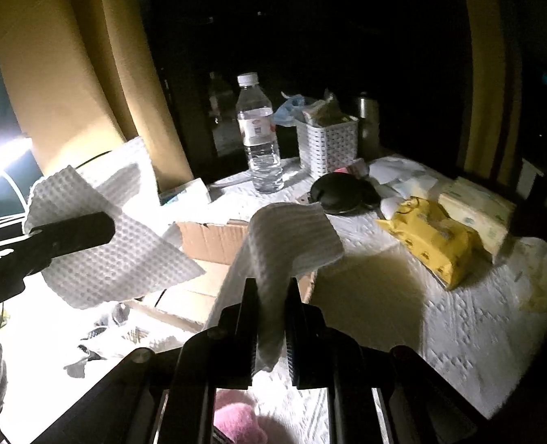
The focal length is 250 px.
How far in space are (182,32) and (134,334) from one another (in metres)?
0.522

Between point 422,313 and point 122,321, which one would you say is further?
point 122,321

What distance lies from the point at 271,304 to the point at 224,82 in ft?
1.665

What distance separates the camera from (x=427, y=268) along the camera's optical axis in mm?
290

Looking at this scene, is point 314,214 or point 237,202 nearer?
point 314,214

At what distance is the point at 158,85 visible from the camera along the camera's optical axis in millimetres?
349

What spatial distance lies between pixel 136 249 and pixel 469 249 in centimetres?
36.1

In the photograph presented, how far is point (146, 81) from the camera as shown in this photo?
12.59 inches

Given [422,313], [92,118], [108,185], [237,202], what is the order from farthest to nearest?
[237,202] > [92,118] > [422,313] > [108,185]

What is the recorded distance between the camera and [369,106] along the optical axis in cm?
44.2

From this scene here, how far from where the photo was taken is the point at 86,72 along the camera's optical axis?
258mm

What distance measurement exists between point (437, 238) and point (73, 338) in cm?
52.1

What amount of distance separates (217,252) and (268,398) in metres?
0.200

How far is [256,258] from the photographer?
4.23 inches

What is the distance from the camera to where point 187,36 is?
14.55 inches

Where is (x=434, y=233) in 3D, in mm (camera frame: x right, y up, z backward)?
(201, -16, -268)

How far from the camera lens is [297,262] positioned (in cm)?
11.5

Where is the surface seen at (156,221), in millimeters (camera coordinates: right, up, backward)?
(-79, 0, -158)

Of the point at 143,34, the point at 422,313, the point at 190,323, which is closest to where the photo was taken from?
the point at 190,323

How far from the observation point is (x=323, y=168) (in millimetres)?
465

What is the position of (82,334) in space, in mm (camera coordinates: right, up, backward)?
(-276, -165, -258)

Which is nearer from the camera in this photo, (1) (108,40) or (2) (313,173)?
(1) (108,40)
